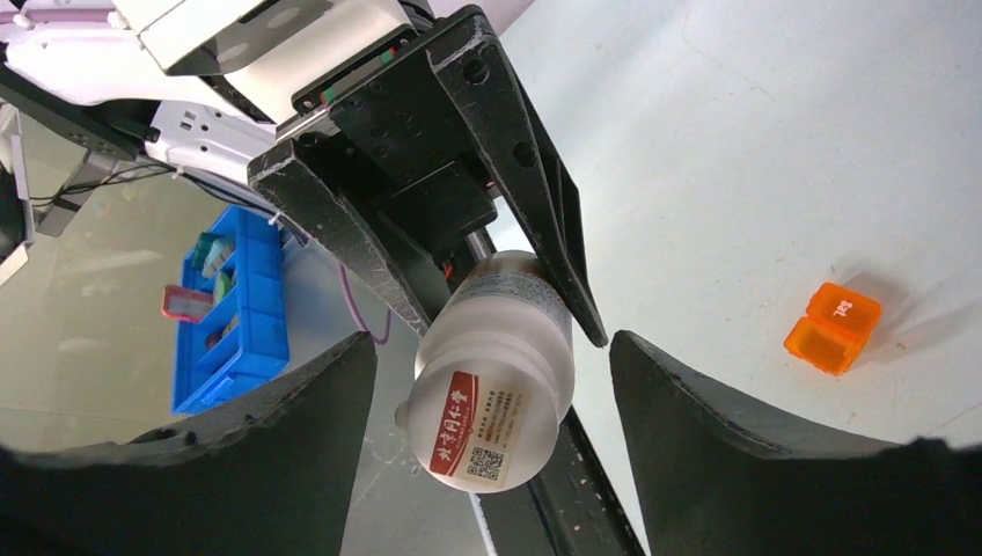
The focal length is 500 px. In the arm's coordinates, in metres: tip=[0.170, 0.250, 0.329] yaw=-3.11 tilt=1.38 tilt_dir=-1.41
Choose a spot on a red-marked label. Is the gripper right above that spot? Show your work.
Red-marked label: at (481, 423)
Where the gripper would land: (493, 337)
Gap right in the picture ≈ 0.006 m (measured parallel to the ground, though from here the point appears left of the landing spot)
Gap up in the picture ≈ -0.028 m
Picture right, in the arm's axes = (cos(yaw), sin(yaw)) = (cos(-3.11), sin(-3.11)) = (-1.000, -0.032)
Picture up, in the arm's axes = (-sin(yaw), cos(yaw)) = (0.032, -1.000)
Move = gap right × picture right + gap up × picture up = 0.006 × (-1.000, -0.032) + (-0.028) × (0.032, -1.000) = (-0.007, 0.028) m
New position = tip + move = (0.170, 0.250) + (-0.007, 0.028) = (0.163, 0.278) m
Distance to move = √((-0.007)² + 0.028²) = 0.029 m
Lined up (within 0.02 m)? 0.029 ≥ 0.02, so no
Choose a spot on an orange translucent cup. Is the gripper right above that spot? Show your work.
Orange translucent cup: at (834, 328)
Where the gripper would land: (493, 337)
Gap right in the picture ≈ 0.088 m
Gap up in the picture ≈ 0.072 m
Picture right, in the arm's axes = (cos(yaw), sin(yaw)) = (cos(-3.11), sin(-3.11)) = (-1.000, -0.032)
Picture up, in the arm's axes = (-sin(yaw), cos(yaw)) = (0.032, -1.000)
Move = gap right × picture right + gap up × picture up = 0.088 × (-1.000, -0.032) + 0.072 × (0.032, -1.000) = (-0.086, -0.075) m
New position = tip + move = (0.170, 0.250) + (-0.086, -0.075) = (0.084, 0.175) m
Distance to move = √((-0.086)² + (-0.075)²) = 0.114 m
Lined up (within 0.02 m)? 0.114 ≥ 0.02, so no
